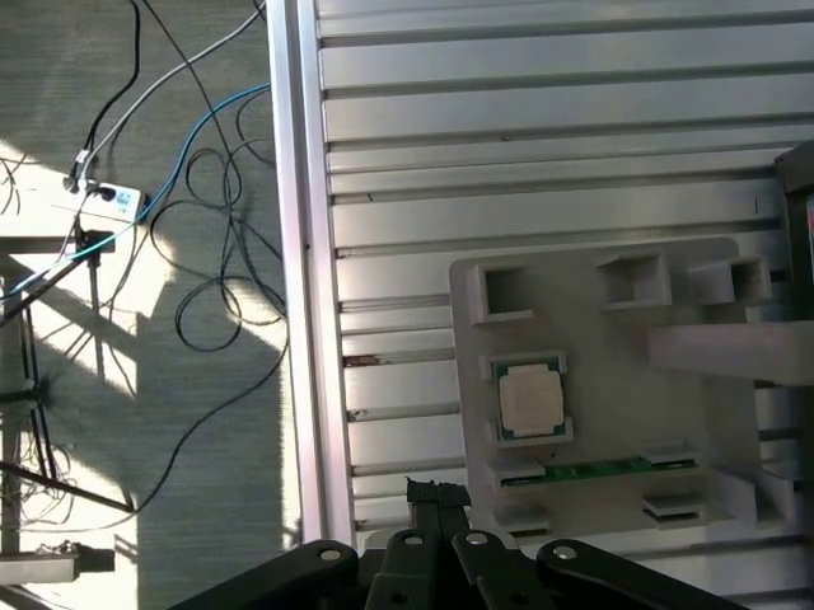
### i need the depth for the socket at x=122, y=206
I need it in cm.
116.9 centimetres.

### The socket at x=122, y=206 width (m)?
0.077 metres.

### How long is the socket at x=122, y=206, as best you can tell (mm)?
179 millimetres.

